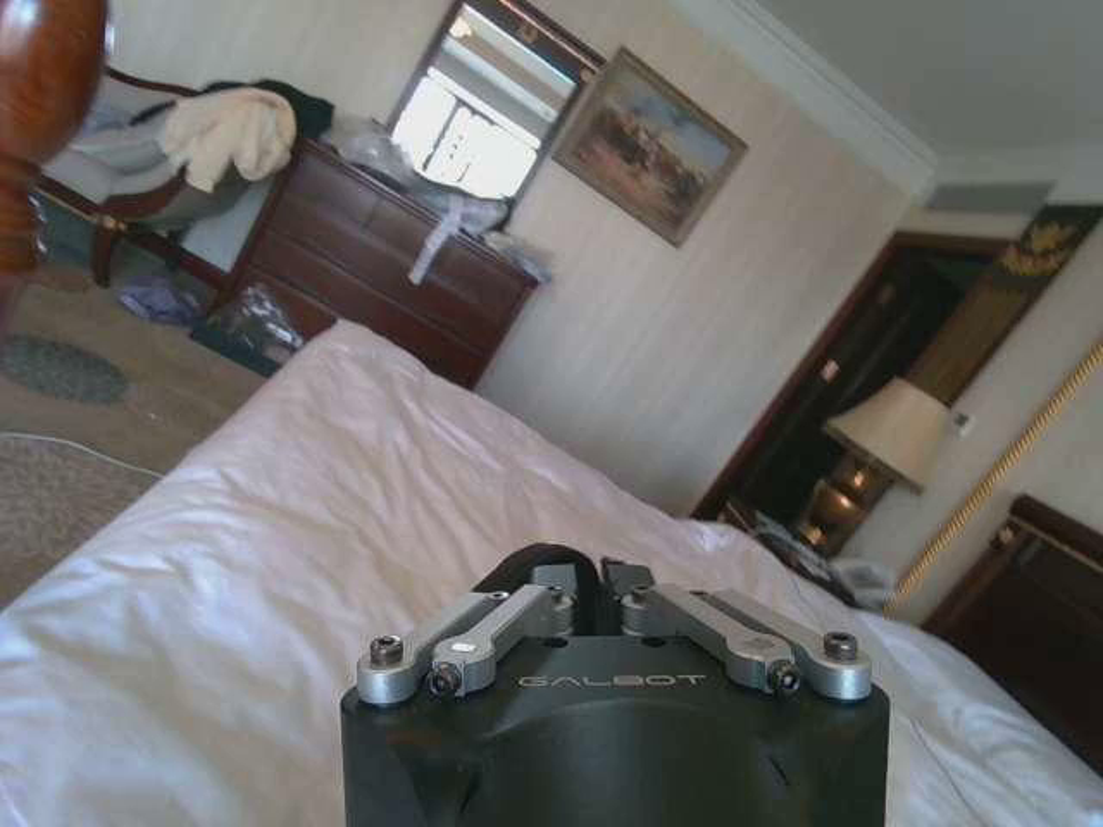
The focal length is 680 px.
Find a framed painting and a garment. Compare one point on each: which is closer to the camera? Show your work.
Framed painting: at (638, 142), depth ≈ 339.9 cm
Garment: at (243, 128), depth ≈ 248.6 cm
Comparison: 248.6 < 339.9
Answer: garment
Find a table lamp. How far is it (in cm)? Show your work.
Pixel: (890, 435)
Edges: (808, 503), (943, 405)
Size in pixels = √((943 - 808)² + (503 - 405)²) = 167 px
True size ≈ 61.4 cm
Depth = focal length · true size / size in pixels = 680 · 61.4 / 167 = 250.0 cm
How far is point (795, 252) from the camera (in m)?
3.69
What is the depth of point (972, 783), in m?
1.11
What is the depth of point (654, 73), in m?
3.31
